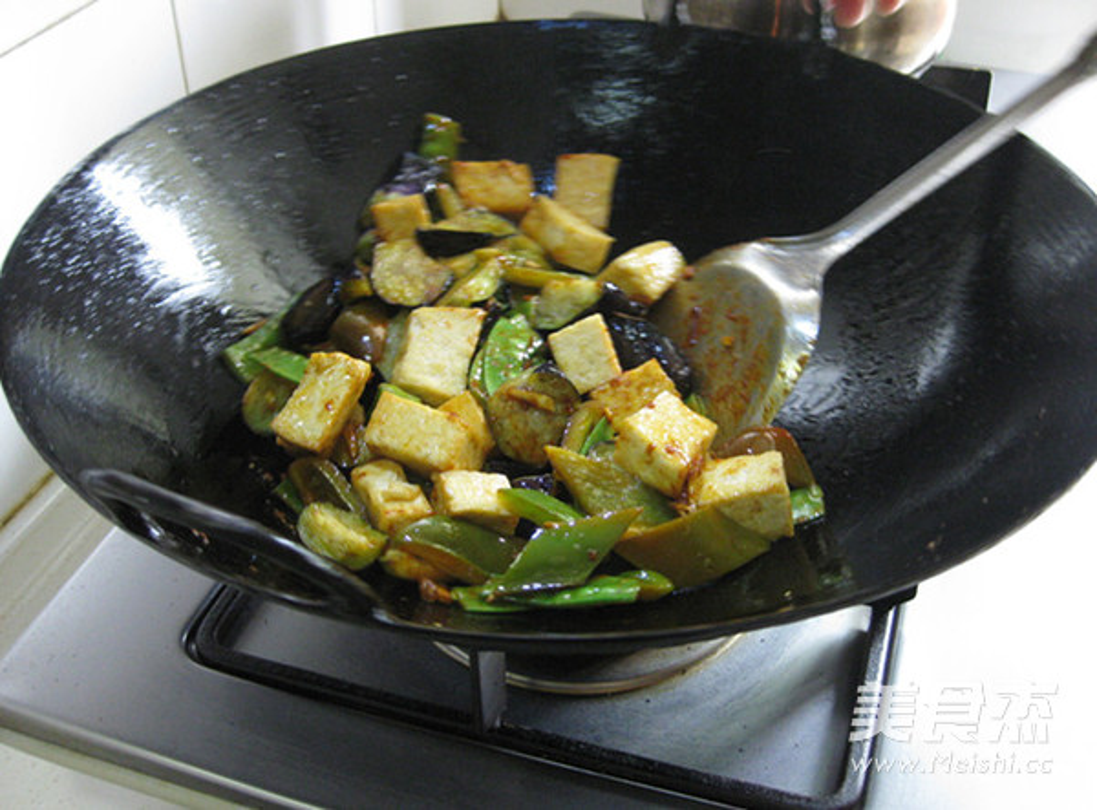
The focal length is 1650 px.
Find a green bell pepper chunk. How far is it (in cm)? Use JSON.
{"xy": [575, 595], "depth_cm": 49.5}
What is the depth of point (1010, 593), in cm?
58.5
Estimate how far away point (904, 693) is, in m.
0.548
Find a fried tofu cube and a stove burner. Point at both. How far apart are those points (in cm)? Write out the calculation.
Fried tofu cube: pixel (421, 436), depth: about 55.8 cm
Stove burner: pixel (600, 666), depth: about 55.4 cm
Difference in the image plane: about 9.8 cm
Depth difference = 55.8 - 55.4 = 0.4 cm
Total distance = sqrt(difference in the image plane^2 + depth difference^2) = sqrt(9.8^2 + 0.4^2) = 9.8 cm
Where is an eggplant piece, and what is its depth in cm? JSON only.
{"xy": [531, 412], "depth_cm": 57.9}
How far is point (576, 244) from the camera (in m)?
0.638
